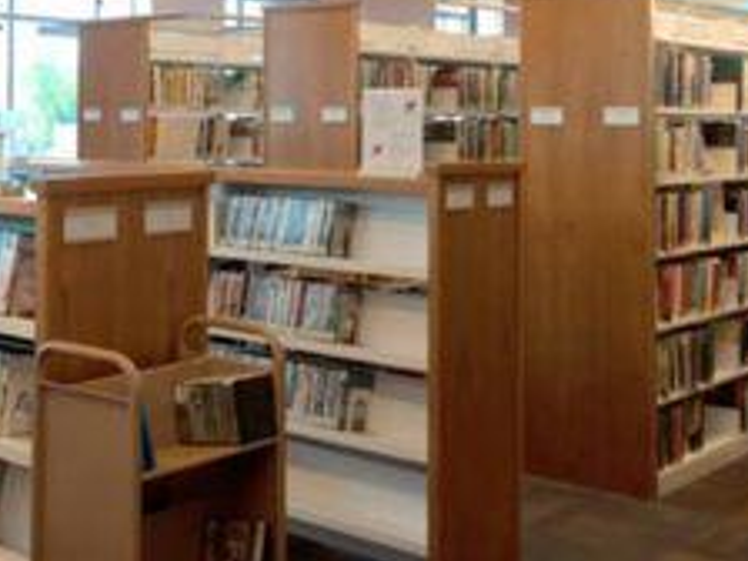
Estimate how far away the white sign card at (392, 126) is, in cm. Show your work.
Endpoints: (392, 87), (392, 177)
True size ≈ 30.6 cm
Size in pixels = 177 − 87 = 90 px
Focal length ≈ 1220 px
Depth = focal length × true size / size in pixels = 1220 × 30.6 / 90 = 414.8 cm
